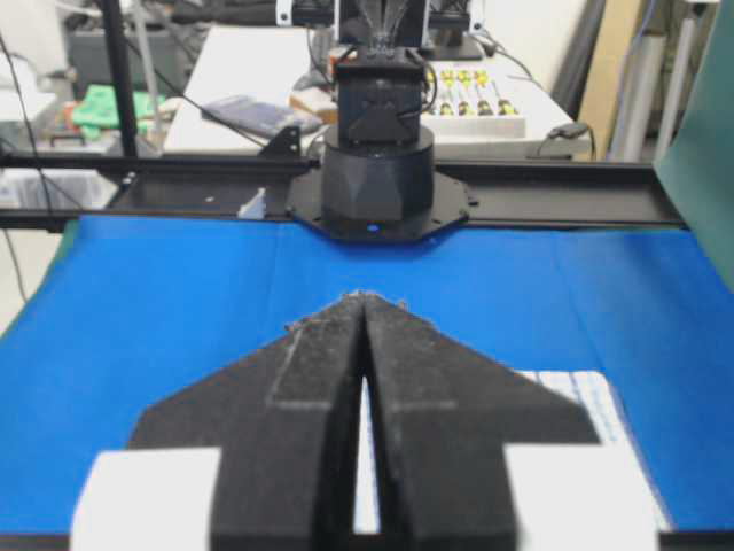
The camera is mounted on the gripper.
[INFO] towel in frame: true
